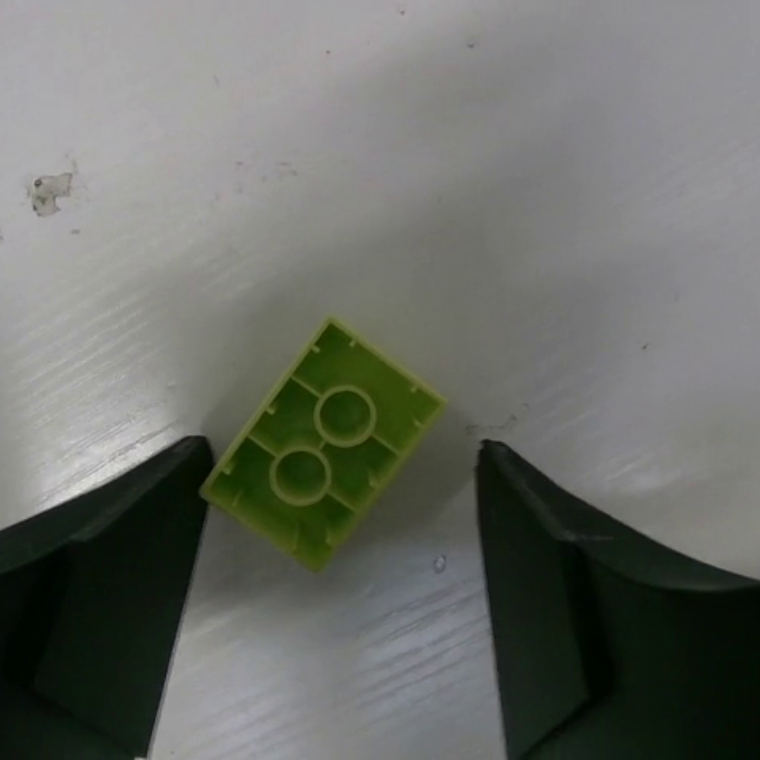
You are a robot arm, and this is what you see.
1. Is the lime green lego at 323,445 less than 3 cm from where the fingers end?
yep
